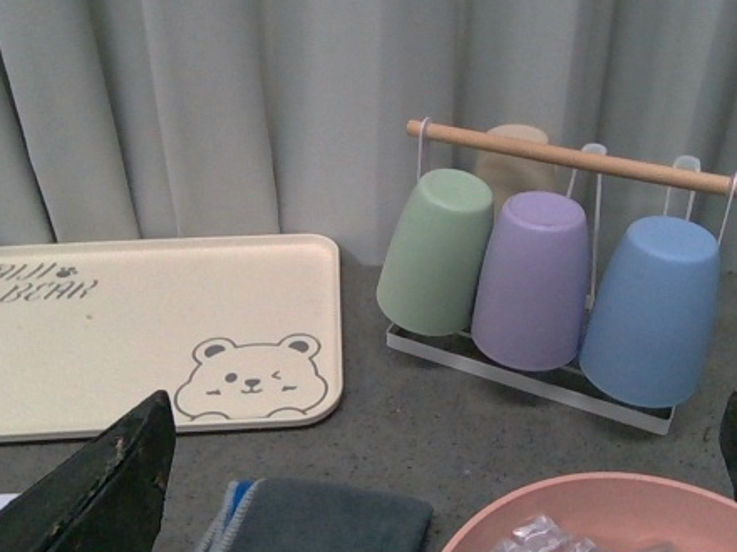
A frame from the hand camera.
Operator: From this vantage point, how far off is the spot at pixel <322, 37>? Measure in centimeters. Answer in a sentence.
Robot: Measured from the camera, the spot at pixel <322, 37> is 57 centimetres away.
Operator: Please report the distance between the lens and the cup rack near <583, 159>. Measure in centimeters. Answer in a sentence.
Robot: From the lens, the cup rack near <583, 159> is about 48 centimetres away.
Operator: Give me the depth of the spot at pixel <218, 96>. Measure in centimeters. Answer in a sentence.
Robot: From the look of it, the spot at pixel <218, 96> is 60 centimetres from the camera.
